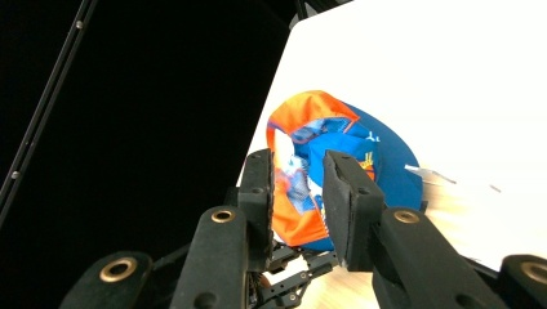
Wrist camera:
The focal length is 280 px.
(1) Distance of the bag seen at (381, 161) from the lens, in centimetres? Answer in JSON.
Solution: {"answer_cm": 25.6}
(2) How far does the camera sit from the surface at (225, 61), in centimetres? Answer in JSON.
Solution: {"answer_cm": 117.6}
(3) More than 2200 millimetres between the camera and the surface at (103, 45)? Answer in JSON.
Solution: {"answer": false}
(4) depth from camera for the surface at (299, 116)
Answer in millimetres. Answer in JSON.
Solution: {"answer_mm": 306}
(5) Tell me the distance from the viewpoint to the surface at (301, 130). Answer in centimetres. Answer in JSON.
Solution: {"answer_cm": 32.1}
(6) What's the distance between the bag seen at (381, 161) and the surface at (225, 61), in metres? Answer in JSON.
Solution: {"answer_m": 1.046}
